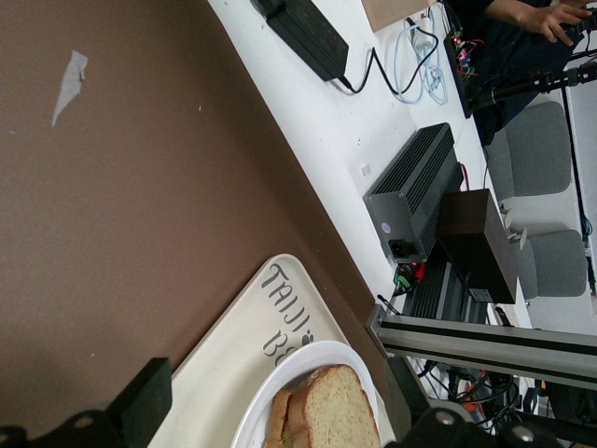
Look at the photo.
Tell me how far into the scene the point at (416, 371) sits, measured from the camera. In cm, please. Close to 58.3 centimeters.
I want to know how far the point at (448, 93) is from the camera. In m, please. The point at (448, 93) sits about 0.818 meters away.
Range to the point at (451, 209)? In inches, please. Around 21.3 inches.
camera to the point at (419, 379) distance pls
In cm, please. Maybe 58.3 centimeters.
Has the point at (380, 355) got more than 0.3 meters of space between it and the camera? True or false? True
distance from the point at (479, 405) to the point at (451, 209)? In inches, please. Around 18.7 inches.
